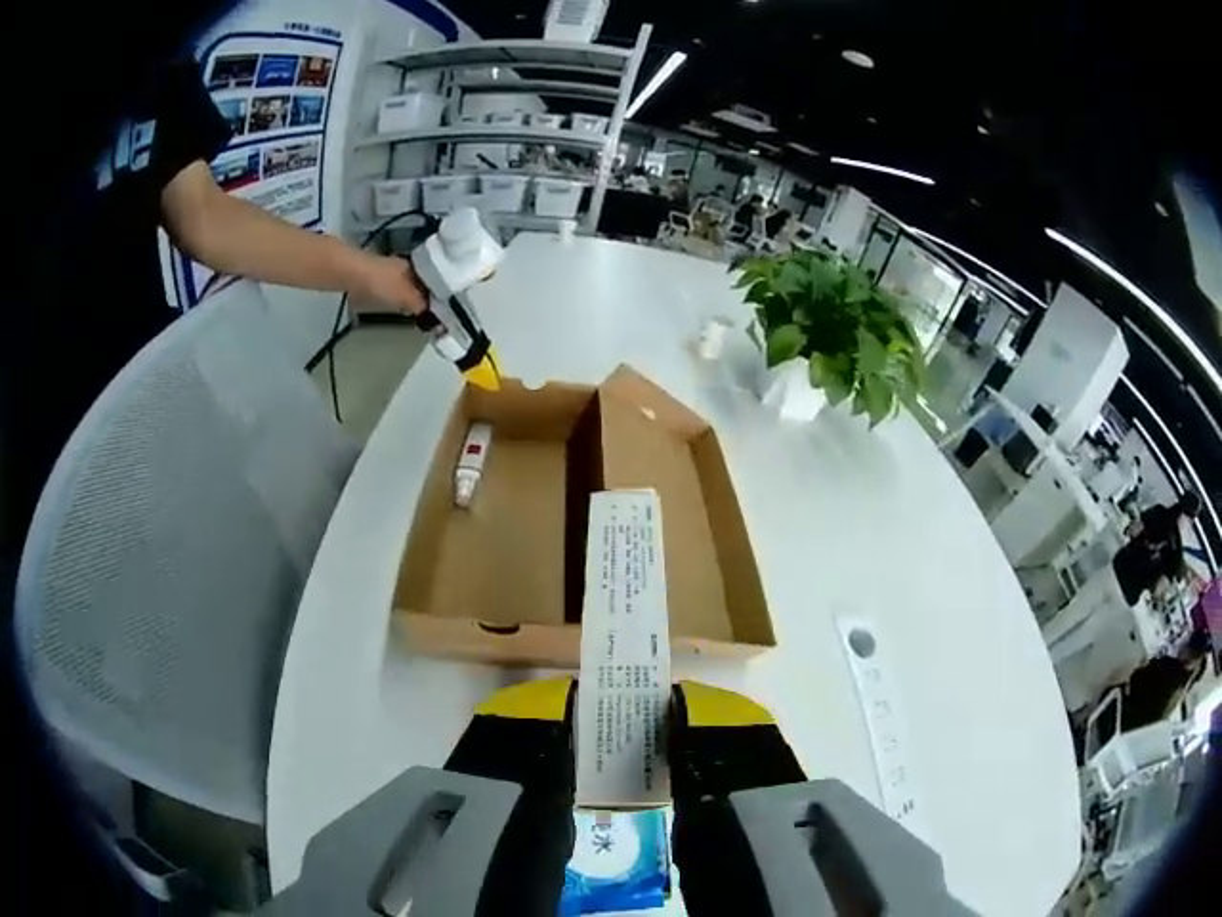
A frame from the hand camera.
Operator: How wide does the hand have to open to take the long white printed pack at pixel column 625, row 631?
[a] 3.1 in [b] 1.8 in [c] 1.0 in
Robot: c
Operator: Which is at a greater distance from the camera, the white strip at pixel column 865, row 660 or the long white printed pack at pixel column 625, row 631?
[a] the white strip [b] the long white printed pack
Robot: a
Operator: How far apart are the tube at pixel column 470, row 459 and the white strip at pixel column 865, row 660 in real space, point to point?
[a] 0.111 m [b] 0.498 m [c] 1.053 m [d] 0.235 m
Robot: b
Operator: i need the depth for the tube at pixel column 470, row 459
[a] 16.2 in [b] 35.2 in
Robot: a
